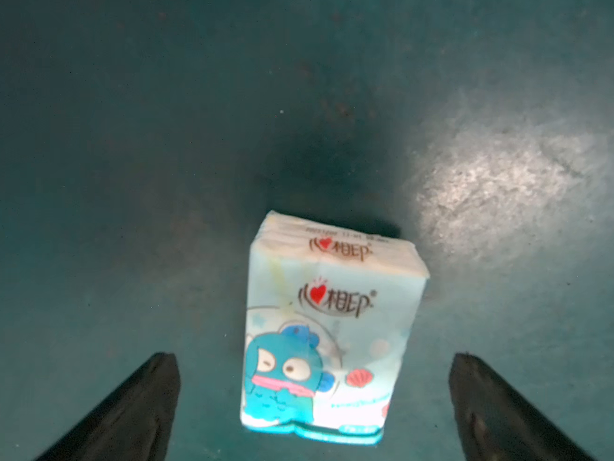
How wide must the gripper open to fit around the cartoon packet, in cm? 5.0 centimeters.
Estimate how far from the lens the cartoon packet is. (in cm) 9.1 centimeters.
